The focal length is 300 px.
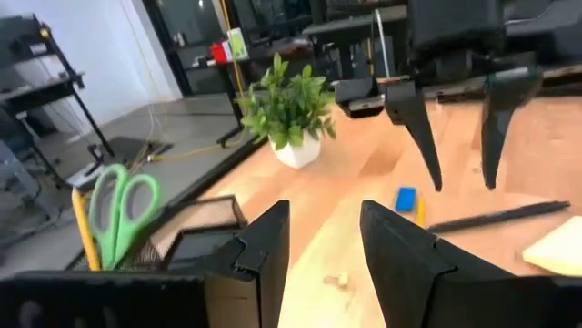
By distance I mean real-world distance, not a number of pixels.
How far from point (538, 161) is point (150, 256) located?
0.484 metres

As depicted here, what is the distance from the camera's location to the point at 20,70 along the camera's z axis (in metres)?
2.700

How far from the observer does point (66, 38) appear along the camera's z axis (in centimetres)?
390.7

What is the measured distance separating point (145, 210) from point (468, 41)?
0.293m

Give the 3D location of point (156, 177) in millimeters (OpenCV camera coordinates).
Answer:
(-1313, 96, 2814)

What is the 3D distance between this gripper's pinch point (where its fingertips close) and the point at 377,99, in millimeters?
175

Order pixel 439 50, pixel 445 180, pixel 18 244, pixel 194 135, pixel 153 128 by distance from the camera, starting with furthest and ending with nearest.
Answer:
pixel 153 128 → pixel 194 135 → pixel 18 244 → pixel 445 180 → pixel 439 50

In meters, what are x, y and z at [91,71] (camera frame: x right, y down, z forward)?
(-2.900, -1.367, 4.177)

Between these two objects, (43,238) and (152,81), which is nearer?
(43,238)

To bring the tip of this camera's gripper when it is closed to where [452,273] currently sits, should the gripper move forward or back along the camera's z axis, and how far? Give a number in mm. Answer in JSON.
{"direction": "back", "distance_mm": 50}

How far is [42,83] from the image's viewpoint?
2679 mm

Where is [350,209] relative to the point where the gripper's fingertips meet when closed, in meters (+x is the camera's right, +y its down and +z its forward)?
(0.065, 0.036, 0.281)

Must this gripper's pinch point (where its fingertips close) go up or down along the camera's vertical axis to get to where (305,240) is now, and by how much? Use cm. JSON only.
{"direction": "down", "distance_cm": 7.1}

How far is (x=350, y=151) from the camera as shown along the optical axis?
0.524m

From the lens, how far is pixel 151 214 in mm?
273

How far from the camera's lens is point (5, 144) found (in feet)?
8.702

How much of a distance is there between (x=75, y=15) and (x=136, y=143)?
194.4 centimetres

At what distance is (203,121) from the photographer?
13.187ft

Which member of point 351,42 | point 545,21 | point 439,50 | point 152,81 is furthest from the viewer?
point 152,81

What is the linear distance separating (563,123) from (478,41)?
0.393m

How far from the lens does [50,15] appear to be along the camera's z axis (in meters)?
3.763

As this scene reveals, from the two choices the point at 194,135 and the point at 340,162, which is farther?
the point at 194,135

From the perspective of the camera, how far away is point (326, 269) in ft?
1.029

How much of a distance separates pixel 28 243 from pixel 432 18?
322.5 centimetres

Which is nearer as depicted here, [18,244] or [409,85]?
[409,85]

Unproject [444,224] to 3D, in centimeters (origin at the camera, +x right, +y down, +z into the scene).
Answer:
(16.8, 6.4, 32.7)

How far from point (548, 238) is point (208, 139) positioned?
331.9cm
